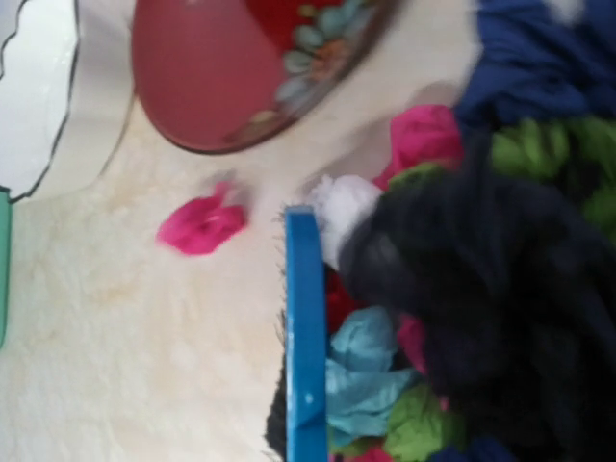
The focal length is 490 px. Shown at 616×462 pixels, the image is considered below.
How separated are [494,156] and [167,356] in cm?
18.5

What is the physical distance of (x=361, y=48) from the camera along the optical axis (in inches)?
5.92

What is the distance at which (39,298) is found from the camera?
0.340 metres

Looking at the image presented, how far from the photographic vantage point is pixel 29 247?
1.170 ft

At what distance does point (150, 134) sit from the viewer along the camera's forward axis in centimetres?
25.2

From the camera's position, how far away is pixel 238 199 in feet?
0.680

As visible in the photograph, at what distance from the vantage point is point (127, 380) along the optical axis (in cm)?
25.9

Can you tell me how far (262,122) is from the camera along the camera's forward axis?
18.0 centimetres

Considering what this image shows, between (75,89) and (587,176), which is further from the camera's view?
(75,89)

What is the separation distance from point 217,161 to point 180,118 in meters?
0.025

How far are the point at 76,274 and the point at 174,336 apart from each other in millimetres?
111

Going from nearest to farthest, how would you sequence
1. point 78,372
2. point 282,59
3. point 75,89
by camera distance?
point 282,59
point 75,89
point 78,372

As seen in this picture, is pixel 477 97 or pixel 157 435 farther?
pixel 157 435

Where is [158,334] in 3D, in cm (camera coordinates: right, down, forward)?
(-7.4, 5.3, 24.1)

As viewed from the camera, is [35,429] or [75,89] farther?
[35,429]

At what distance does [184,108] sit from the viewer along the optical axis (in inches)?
8.28

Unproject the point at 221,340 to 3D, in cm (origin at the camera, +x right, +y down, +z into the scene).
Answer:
(-3.6, 4.8, 21.1)

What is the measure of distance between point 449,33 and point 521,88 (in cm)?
3.6

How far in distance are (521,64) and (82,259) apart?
0.888 ft

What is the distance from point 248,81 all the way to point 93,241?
156 mm

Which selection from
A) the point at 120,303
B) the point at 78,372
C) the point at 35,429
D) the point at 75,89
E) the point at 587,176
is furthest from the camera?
the point at 35,429

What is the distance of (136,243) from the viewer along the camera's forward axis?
0.841ft

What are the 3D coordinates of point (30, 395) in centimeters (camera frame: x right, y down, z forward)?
(-22.0, 13.2, 35.4)
